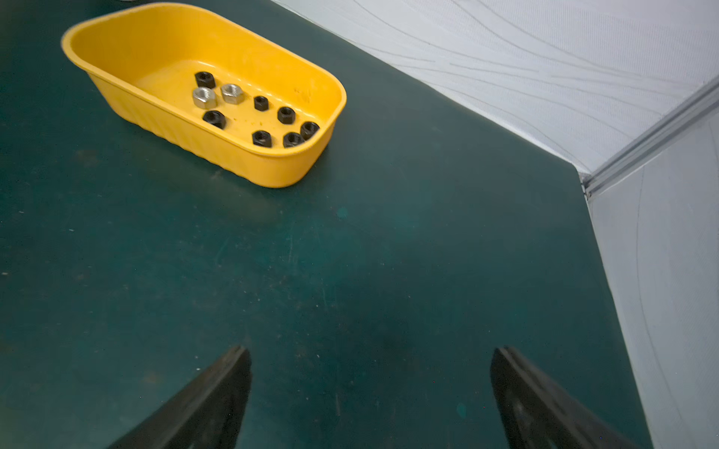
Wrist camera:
What left-right and up-down translation of the end effector aligns it with the small black nut near (260, 136), leaving depth alone? Report lengths in m.
0.133 meters to the left; 0.035 meters up
how far sideways is the silver nut near (203, 95) from the tool tip
Report lengths in m.
0.214 meters to the left
Should the gripper go up or down in the onboard camera view so it's aimed squarely at the silver nut near (203, 95)?
up
Along the approach vector, what's the offset from the TCP to the small black nut near (260, 136)? Report lengths in m.
0.266 meters
